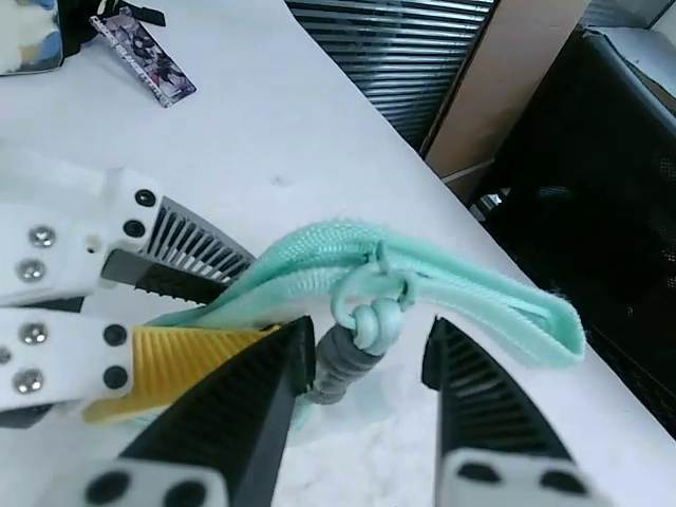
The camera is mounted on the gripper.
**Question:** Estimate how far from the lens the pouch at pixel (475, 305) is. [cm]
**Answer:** 15.6 cm

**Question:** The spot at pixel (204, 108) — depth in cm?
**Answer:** 48.4 cm

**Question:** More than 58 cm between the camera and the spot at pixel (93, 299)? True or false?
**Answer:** false

